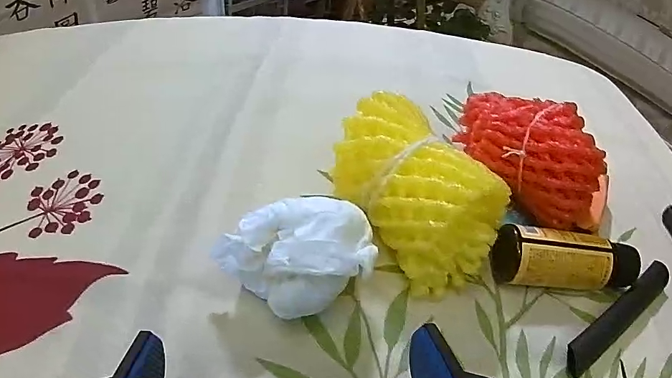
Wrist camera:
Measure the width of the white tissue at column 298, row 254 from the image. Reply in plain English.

To fit around the white tissue at column 298, row 254, the fingers should spread 1.7 inches.

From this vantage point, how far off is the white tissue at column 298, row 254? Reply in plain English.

The distance between the lens and the white tissue at column 298, row 254 is 5.2 inches.

